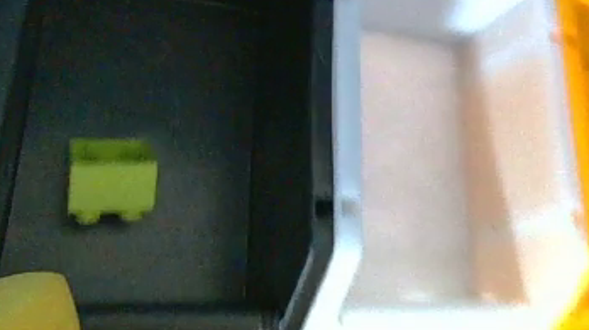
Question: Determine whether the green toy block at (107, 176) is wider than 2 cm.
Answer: Yes.

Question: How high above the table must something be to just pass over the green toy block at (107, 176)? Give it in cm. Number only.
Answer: 3.9

